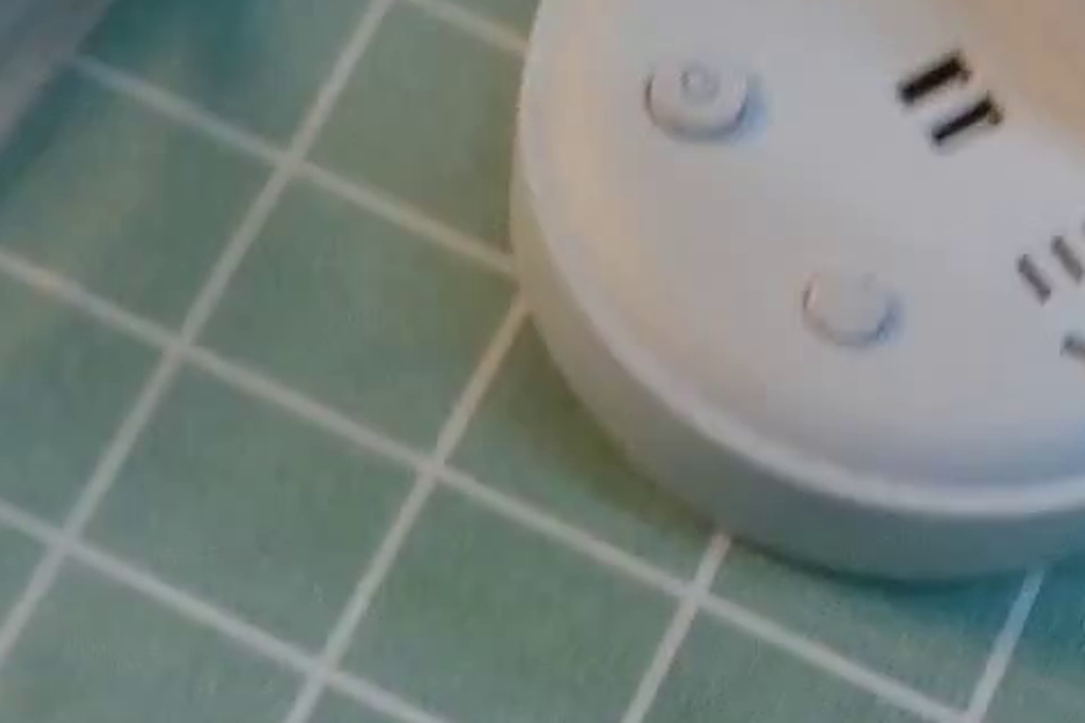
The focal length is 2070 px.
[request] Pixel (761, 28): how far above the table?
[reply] roughly 3.3cm
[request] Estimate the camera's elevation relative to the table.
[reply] roughly 31.7cm
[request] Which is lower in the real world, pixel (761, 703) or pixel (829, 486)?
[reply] pixel (761, 703)
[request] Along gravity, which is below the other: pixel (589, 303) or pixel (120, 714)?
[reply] pixel (120, 714)
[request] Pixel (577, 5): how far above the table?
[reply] roughly 2.9cm
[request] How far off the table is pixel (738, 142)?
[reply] roughly 3.2cm
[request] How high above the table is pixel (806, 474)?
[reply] roughly 2.6cm
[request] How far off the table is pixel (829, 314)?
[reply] roughly 3.3cm
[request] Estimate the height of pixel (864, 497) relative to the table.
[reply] roughly 2.6cm
